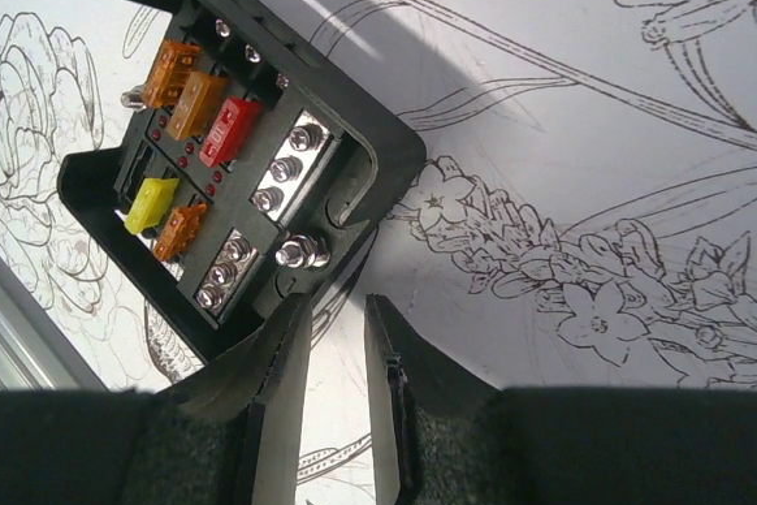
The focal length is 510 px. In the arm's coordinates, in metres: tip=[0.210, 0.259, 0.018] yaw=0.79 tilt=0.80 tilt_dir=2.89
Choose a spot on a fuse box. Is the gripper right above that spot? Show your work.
Fuse box: at (276, 163)
Spot straight below the gripper: (348, 292)
Error right in the image ≈ -0.005 m
Error up in the image ≈ 0.042 m
Image right, in the arm's axes = (cos(yaw), sin(yaw)) = (cos(0.79), sin(0.79)) = (0.704, 0.710)
Image up, in the arm's axes = (-sin(yaw), cos(yaw)) = (-0.710, 0.704)
Move = error right × image right + error up × image up = -0.005 × (0.704, 0.710) + 0.042 × (-0.710, 0.704) = (-0.033, 0.026) m
New position = tip + move = (0.210, 0.259) + (-0.033, 0.026) = (0.177, 0.285) m
Length of the move = √((-0.033)² + 0.026²) = 0.042 m
Lined up (within 0.02 m)? 0.042 ≥ 0.02, so no
